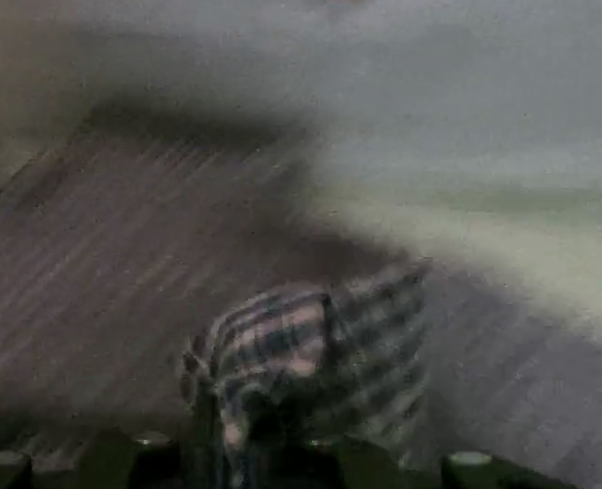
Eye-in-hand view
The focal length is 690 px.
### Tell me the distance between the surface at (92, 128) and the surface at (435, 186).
10.1 in

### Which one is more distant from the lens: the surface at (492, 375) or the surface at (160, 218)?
the surface at (160, 218)

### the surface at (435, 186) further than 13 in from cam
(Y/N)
Y

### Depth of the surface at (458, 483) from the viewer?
3.1 in

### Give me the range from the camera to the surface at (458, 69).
16.0 in

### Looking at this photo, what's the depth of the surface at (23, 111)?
19.8 in

